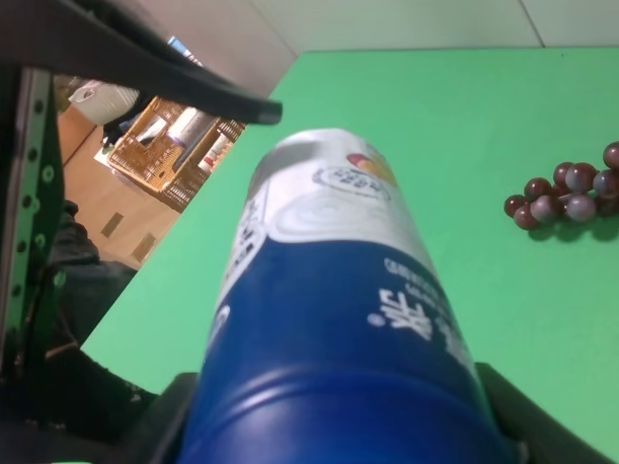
Which of the two, the spot at pixel (418, 217) or the spot at pixel (241, 12), is further from the camera? The spot at pixel (241, 12), it's more distant.
depth check: the spot at pixel (111, 319) vs the spot at pixel (383, 144), which is farther The more distant is the spot at pixel (111, 319).
Distance from camera: which is greater, the spot at pixel (261, 9) or the spot at pixel (539, 339)? It would be the spot at pixel (261, 9).
please estimate depth for the spot at pixel (190, 139) Roughly 138.2 cm.
